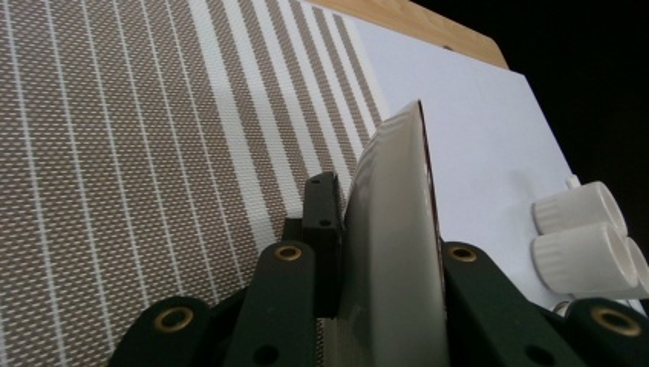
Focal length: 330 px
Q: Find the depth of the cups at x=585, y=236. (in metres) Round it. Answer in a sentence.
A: The cups at x=585, y=236 appears at a camera distance of 0.31 metres.
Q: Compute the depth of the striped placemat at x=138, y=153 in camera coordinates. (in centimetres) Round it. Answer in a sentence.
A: The distance between the lens and the striped placemat at x=138, y=153 is 14 centimetres.
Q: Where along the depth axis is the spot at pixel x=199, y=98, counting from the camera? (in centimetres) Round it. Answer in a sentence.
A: The distance between the lens and the spot at pixel x=199, y=98 is 17 centimetres.
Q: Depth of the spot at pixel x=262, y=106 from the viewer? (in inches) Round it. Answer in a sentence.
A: The range from the camera to the spot at pixel x=262, y=106 is 7 inches.
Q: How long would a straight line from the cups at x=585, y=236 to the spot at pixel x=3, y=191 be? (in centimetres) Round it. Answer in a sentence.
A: The distance of the cups at x=585, y=236 from the spot at pixel x=3, y=191 is about 41 centimetres.
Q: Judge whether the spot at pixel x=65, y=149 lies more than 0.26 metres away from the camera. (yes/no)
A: no
